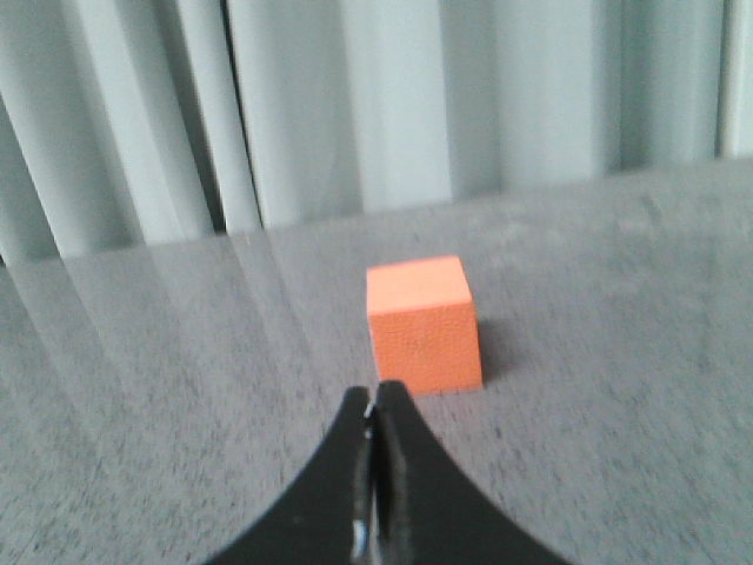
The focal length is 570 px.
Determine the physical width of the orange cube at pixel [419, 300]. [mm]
60
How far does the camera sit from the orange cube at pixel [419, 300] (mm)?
327
